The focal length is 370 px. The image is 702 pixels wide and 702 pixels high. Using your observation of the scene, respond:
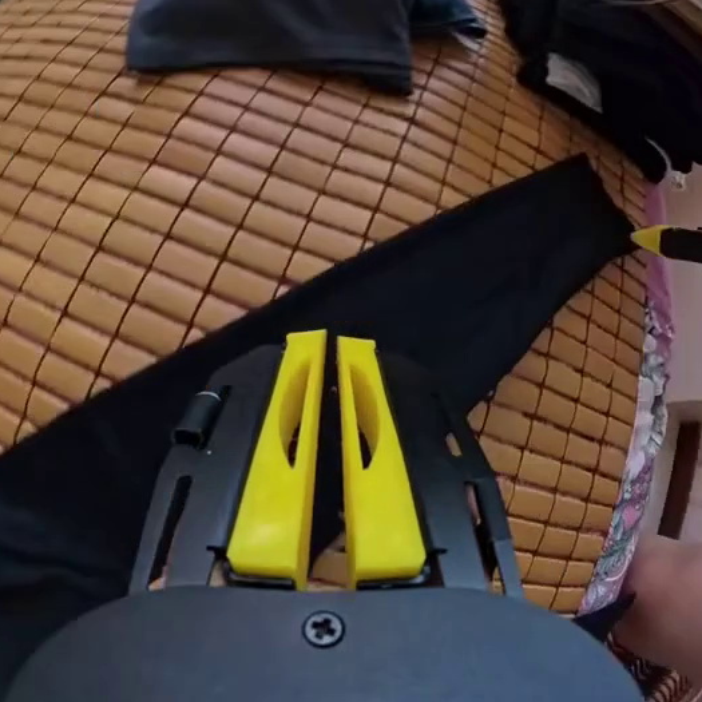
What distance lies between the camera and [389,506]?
7.2cm

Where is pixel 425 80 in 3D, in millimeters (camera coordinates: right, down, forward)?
(79, -277, 322)

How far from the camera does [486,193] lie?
30.8cm

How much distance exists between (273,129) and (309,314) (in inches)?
6.53

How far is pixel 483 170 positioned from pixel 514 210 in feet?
0.159

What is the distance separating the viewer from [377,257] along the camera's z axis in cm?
27.3

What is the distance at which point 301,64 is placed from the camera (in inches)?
11.11

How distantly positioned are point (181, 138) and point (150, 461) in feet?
0.821

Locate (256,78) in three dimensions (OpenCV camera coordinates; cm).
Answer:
(-8.6, -24.8, 28.1)

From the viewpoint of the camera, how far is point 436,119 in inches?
12.37

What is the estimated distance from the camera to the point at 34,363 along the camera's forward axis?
0.689 ft

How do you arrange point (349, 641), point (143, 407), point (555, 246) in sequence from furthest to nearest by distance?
1. point (555, 246)
2. point (143, 407)
3. point (349, 641)

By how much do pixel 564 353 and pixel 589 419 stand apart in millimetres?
64

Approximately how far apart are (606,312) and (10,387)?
0.516 m

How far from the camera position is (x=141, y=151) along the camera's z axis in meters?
0.249

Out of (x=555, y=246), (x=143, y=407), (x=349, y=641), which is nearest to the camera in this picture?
(x=349, y=641)

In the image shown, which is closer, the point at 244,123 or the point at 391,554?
the point at 391,554

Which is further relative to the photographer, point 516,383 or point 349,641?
point 516,383

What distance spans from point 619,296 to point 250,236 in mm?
360

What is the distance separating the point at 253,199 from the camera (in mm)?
264

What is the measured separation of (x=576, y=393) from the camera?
0.970 feet

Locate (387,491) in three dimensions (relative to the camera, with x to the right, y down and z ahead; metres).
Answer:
(0.008, 0.029, 0.075)
